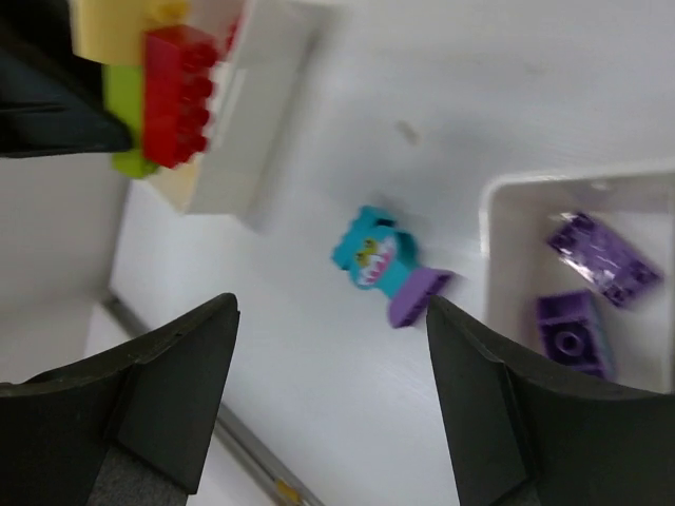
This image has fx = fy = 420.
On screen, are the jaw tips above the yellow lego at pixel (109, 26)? No.
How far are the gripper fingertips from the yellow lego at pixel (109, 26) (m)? 0.156 meters.
